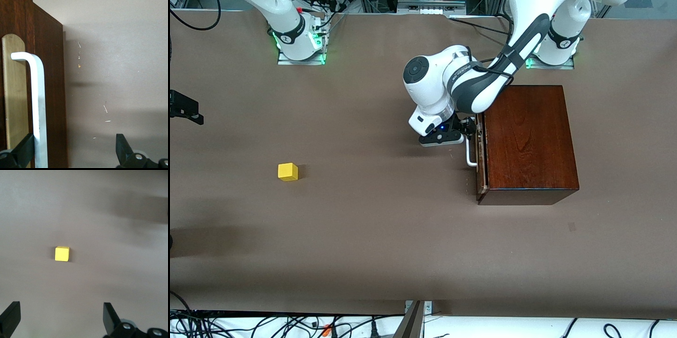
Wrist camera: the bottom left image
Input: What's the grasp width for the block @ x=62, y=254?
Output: It measures about 2.1in.
